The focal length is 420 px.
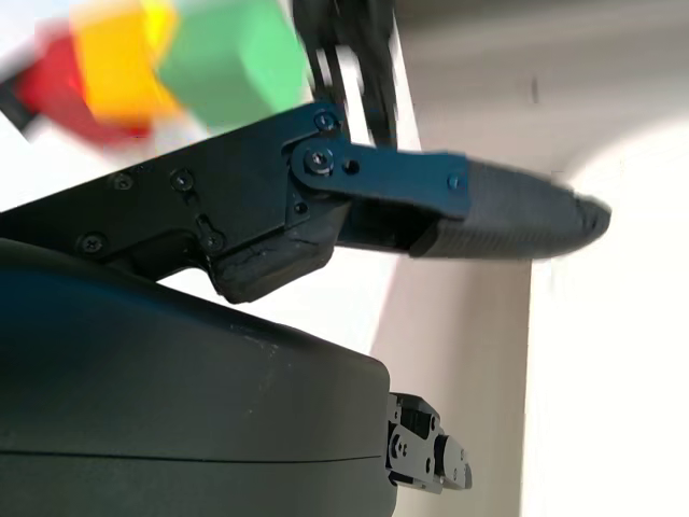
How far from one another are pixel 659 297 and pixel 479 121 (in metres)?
0.684

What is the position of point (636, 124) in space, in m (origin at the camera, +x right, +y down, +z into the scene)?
(0.742, -0.354, 1.098)

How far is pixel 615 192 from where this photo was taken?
93.5 cm

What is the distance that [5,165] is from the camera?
0.229 m

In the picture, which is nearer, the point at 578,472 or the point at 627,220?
the point at 578,472

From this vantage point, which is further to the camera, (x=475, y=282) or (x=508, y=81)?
(x=508, y=81)

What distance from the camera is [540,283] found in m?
0.768

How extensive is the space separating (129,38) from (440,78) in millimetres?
1367

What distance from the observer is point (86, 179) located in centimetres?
27.1

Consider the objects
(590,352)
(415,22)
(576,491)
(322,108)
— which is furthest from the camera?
(415,22)

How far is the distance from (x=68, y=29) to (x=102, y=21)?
5.0cm

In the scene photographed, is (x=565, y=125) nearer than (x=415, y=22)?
Yes

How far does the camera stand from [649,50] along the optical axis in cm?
119.7

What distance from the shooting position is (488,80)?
4.450 feet

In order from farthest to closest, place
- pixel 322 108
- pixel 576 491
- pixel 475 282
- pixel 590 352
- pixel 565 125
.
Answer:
pixel 565 125
pixel 475 282
pixel 590 352
pixel 576 491
pixel 322 108

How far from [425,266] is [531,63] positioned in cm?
87.4

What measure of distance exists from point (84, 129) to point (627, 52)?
4.813ft

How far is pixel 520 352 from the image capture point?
0.784 meters

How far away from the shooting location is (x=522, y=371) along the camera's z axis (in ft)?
2.504

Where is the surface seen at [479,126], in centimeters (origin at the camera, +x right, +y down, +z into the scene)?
(36.2, -38.1, 121.1)

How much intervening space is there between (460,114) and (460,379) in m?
0.823

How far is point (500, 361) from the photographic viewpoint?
78.0 centimetres

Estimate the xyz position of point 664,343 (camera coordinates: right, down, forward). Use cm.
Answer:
(53.9, 14.5, 72.6)
